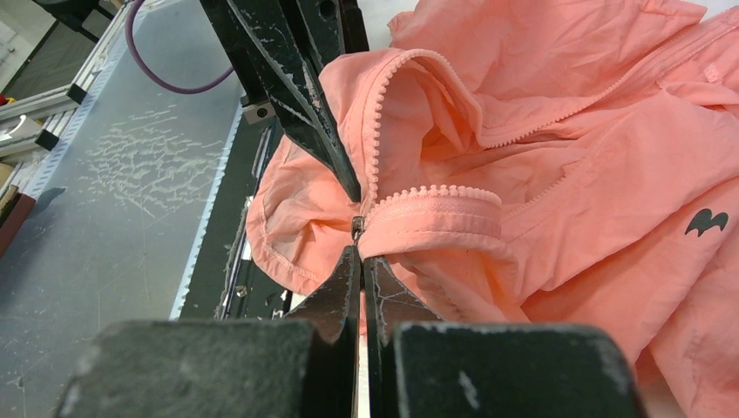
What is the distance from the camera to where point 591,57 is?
296 millimetres

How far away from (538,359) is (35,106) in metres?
0.92

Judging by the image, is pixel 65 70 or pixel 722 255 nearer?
pixel 722 255

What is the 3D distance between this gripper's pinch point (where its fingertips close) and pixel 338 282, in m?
0.05

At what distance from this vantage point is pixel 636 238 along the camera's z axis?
19.3 centimetres

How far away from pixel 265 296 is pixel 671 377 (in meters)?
0.29

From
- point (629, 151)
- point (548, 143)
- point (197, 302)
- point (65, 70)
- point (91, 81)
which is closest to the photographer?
point (629, 151)

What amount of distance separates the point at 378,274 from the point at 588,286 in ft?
0.53

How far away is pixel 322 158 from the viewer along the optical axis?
0.623 feet

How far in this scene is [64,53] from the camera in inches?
117.76

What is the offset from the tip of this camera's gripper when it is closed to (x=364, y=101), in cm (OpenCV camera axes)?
(0.0, -6.0, 0.0)

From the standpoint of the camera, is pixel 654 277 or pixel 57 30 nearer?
pixel 654 277

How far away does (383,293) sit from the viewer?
0.10 metres

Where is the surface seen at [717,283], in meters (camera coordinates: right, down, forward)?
(0.171, 0.036, 0.183)

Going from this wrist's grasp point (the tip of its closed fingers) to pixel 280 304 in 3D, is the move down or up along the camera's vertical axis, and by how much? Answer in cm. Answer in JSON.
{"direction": "down", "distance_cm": 6.6}

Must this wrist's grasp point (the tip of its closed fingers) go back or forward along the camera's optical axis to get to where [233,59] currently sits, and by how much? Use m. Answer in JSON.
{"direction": "forward", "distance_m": 0.049}

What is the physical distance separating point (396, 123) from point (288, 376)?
14.9 centimetres

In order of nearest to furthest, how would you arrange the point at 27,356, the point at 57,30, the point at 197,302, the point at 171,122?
the point at 197,302 → the point at 27,356 → the point at 171,122 → the point at 57,30

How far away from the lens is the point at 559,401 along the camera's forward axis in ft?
0.10

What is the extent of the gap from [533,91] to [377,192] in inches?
8.68

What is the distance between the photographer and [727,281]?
182mm

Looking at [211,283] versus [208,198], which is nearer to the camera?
[211,283]

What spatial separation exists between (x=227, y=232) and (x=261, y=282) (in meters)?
0.08

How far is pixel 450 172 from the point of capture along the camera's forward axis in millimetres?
304

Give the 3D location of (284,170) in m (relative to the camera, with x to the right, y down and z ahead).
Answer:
(-0.084, -0.041, 0.383)

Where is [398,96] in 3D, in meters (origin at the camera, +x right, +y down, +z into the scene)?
(0.014, -0.052, 0.171)

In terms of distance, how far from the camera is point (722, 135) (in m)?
0.18
